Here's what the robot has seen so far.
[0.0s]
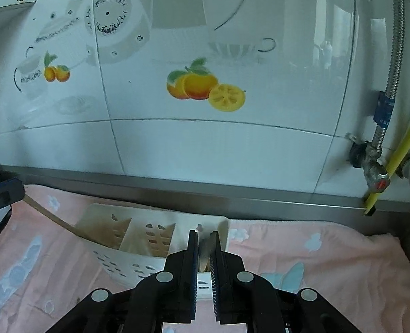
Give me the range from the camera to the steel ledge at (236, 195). 0.320 m.
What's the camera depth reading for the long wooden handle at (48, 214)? 0.176 m.
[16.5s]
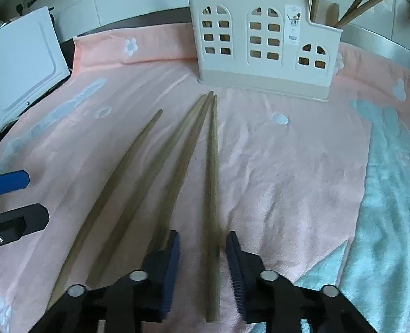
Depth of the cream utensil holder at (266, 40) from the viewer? 0.211 m.
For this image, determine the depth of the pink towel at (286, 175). 0.159 m.
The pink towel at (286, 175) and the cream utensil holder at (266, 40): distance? 0.170 m.
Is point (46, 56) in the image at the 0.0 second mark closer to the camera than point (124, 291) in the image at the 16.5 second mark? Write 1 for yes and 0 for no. 0
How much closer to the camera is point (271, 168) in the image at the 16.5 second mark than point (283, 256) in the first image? 0.172 m.
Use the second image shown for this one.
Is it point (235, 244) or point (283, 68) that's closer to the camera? Point (235, 244).
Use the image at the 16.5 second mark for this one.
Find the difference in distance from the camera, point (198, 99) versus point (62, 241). 0.122 m.
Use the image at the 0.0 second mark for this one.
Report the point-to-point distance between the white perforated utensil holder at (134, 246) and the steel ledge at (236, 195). 0.169 m.
